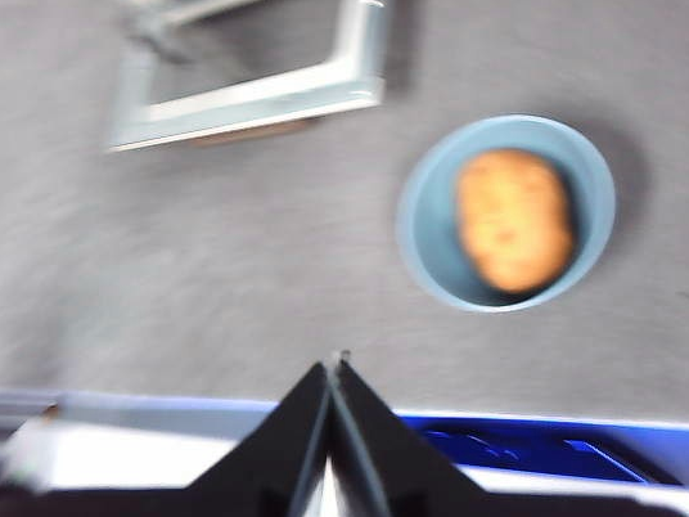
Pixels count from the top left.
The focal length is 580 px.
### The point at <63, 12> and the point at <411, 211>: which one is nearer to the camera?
The point at <411, 211>.

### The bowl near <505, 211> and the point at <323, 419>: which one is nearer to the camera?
The point at <323, 419>.

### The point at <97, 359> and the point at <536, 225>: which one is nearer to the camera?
The point at <536, 225>.

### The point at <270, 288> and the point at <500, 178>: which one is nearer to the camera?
The point at <500, 178>.

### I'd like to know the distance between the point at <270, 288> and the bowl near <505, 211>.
Around 0.223 m.

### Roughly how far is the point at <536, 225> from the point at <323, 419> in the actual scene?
Around 0.259 m.

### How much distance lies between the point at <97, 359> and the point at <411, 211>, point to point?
Around 0.373 m.

